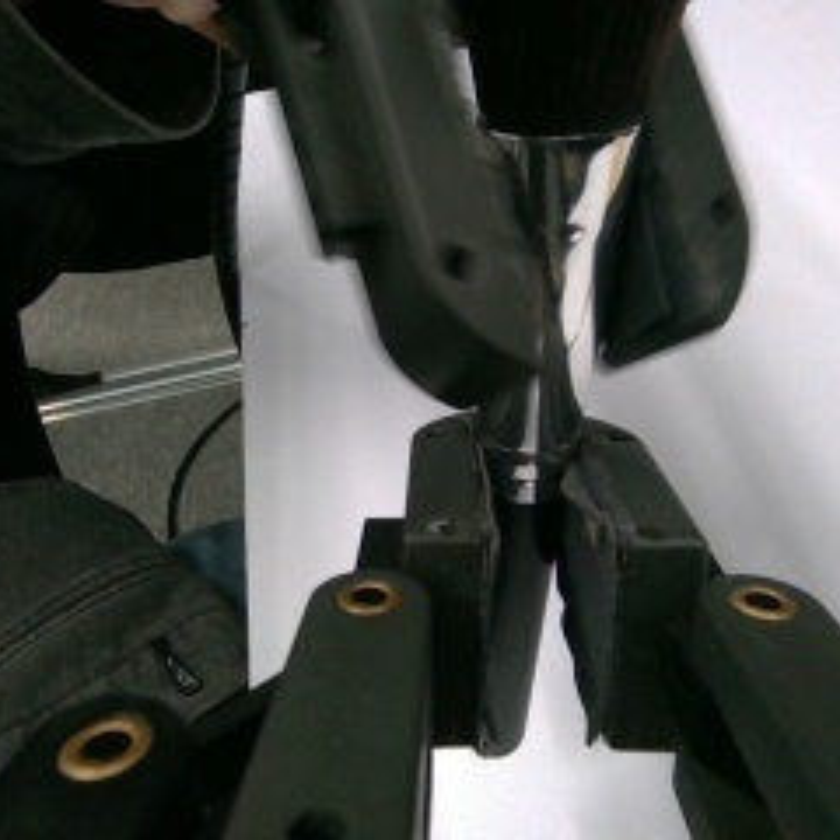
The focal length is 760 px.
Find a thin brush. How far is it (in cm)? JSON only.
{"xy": [565, 54], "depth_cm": 6.4}
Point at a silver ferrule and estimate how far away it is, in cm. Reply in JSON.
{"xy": [572, 169], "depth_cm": 7.1}
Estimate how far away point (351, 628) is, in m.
0.065
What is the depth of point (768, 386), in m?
0.253
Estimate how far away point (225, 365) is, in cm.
133.2
